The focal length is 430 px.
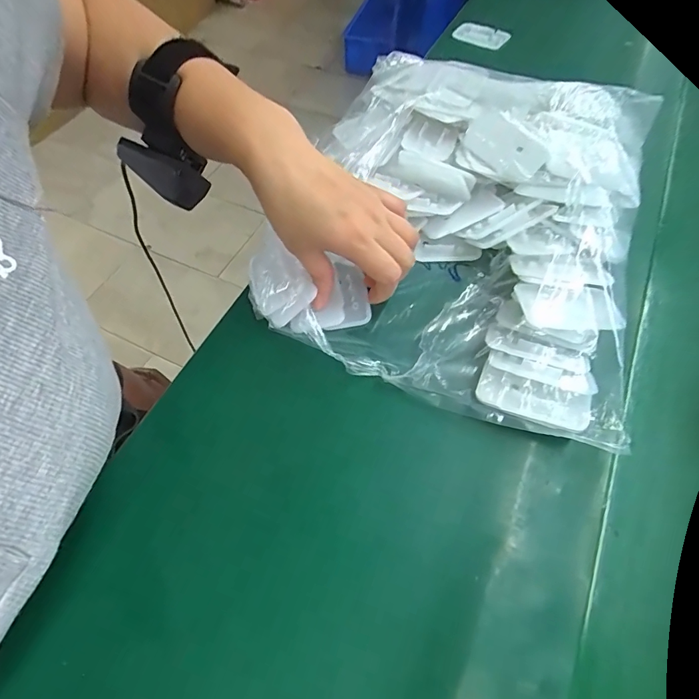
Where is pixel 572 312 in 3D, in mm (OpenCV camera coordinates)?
(146, -24, 283)

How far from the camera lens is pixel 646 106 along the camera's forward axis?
37.5cm

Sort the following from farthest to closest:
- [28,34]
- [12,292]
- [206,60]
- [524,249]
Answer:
[524,249] > [206,60] > [28,34] > [12,292]

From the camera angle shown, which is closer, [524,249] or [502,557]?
[502,557]

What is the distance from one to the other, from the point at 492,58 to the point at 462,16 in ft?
0.236

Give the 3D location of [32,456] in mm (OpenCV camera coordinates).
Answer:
(-124, 42, 169)

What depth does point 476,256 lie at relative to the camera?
352 millimetres

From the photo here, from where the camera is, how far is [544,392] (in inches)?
10.76

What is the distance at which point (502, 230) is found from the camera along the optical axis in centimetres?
33.5

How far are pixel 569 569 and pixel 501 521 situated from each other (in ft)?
0.134

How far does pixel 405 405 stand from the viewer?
29.8cm

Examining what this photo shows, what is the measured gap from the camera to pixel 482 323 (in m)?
0.303

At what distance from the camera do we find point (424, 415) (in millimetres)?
293

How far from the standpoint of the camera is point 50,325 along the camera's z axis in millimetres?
180

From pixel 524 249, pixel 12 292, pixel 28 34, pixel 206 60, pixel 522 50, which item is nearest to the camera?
pixel 12 292

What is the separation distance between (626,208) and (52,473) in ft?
1.320

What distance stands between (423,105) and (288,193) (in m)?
0.173

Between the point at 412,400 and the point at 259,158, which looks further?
the point at 412,400

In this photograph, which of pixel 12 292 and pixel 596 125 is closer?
pixel 12 292

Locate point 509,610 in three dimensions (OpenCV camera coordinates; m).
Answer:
(0.088, 0.143, 0.238)

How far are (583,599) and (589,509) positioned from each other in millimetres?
49

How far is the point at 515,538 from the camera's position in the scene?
9.90 inches

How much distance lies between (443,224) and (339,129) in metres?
0.135
